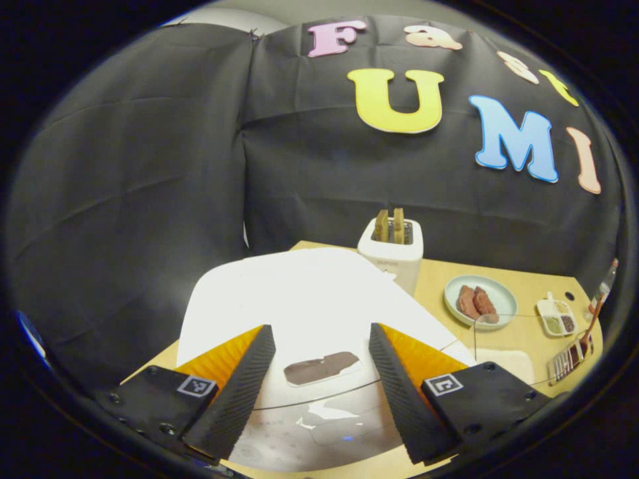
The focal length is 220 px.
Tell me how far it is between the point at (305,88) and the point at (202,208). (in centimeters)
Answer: 73.1 centimeters
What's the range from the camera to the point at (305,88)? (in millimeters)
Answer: 673 millimeters
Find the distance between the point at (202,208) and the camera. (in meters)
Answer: 0.801 meters
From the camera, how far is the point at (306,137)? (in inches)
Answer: 30.0 inches
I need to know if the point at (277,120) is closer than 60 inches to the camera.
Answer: yes
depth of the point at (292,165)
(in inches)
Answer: 32.8 inches
